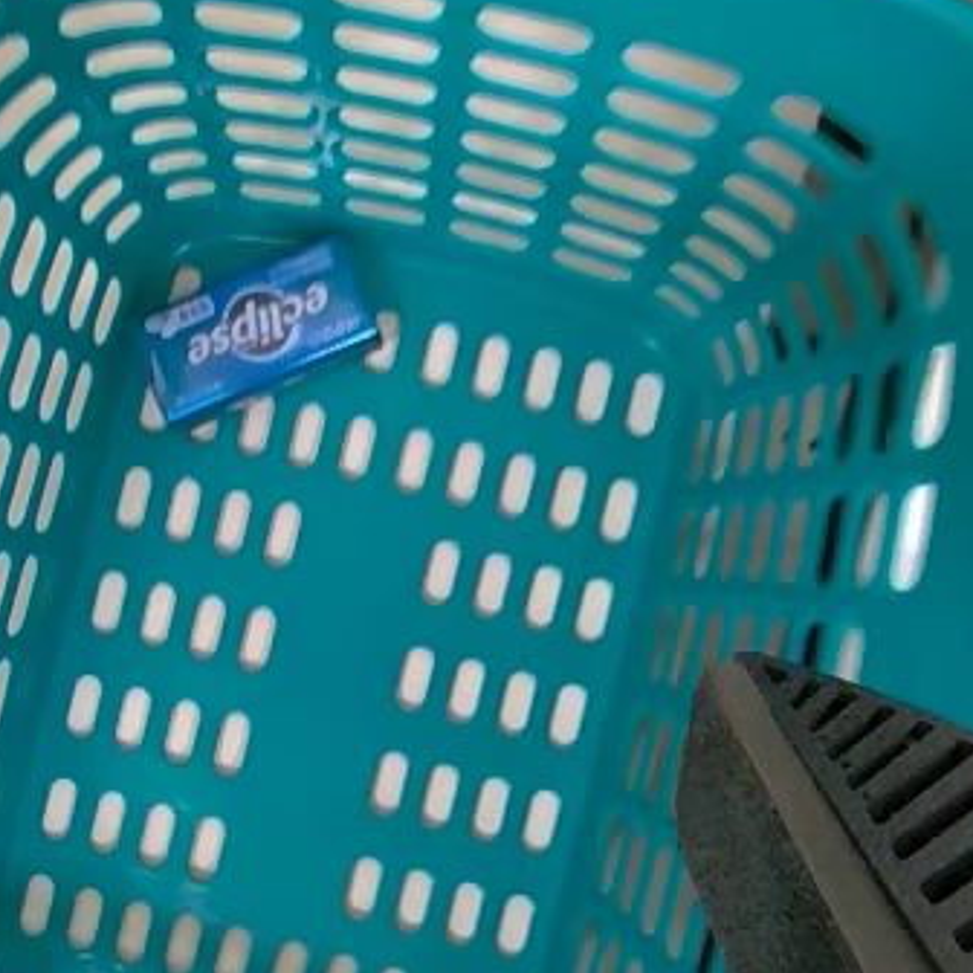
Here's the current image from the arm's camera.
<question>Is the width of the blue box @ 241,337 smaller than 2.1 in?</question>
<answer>Yes</answer>
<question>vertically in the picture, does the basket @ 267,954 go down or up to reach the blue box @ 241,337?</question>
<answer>Up</answer>
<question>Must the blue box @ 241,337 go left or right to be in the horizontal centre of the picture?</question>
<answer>Right</answer>
